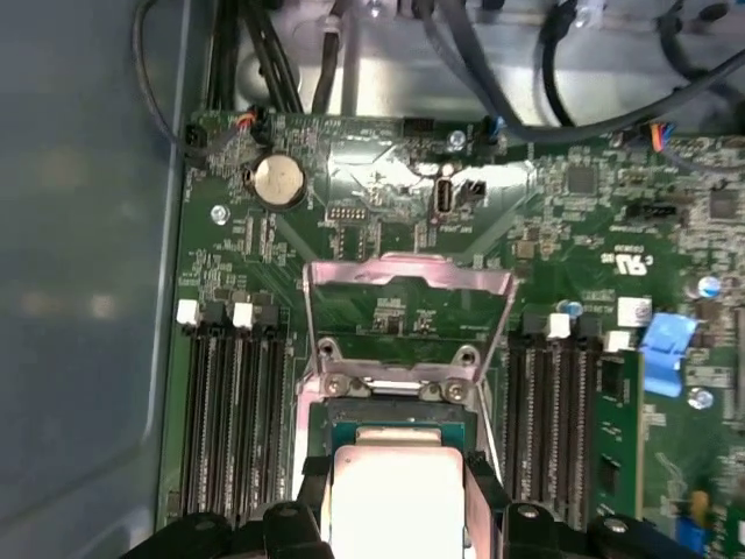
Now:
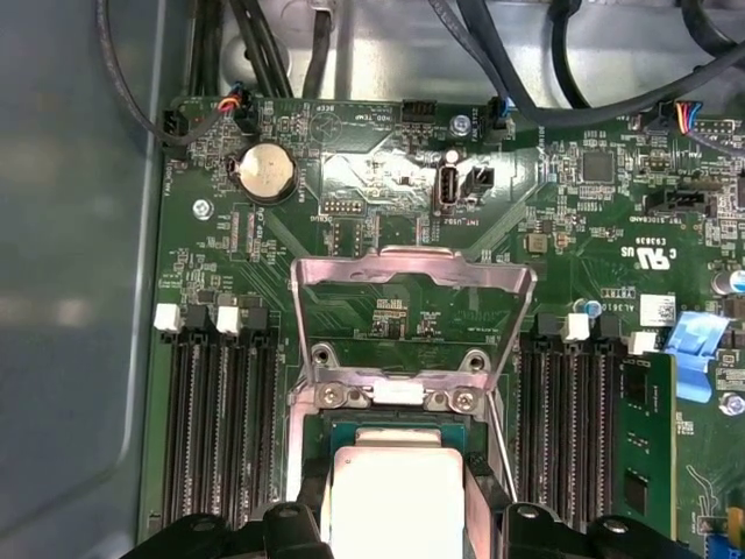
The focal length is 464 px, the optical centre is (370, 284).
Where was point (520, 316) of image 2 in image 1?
[503, 316]
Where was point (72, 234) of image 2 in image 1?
[108, 237]
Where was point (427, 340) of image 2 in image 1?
[423, 336]
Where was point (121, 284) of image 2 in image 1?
[146, 282]
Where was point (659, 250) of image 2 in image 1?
[636, 257]
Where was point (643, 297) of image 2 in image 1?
[620, 299]
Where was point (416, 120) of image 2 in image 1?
[416, 135]
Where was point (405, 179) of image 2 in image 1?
[405, 190]
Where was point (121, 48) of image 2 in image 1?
[150, 69]
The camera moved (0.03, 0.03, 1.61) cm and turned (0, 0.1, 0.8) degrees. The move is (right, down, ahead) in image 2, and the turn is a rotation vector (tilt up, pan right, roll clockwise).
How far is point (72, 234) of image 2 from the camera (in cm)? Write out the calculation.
In image 1: (108, 237)
Lens distortion: small
Corrected for the turn = (108, 237) rotated by (0, -0.1, -0.8) degrees = (106, 241)
Disparity in x = 106 - 72 = 34 px
Pixels from centre = 106 - 370 = -264 px
Depth = (focal length · move right - pixels from centre · move ahead) / disparity = (464 · 0.03 - (-264) · 1.61) / 34 = (13.92 - (-425.04)) / 34 = 438.96 / 34 = 12.9 cm
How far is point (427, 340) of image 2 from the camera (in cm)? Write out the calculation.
In image 1: (423, 336)
Lens distortion: small
Corrected for the turn = (423, 336) rotated by (0, -0.1, -0.8) degrees = (423, 335)
Disparity in y = 335 - 340 = -5 px, too small to triangulate
Depth by eye ≈ 16.7 cm
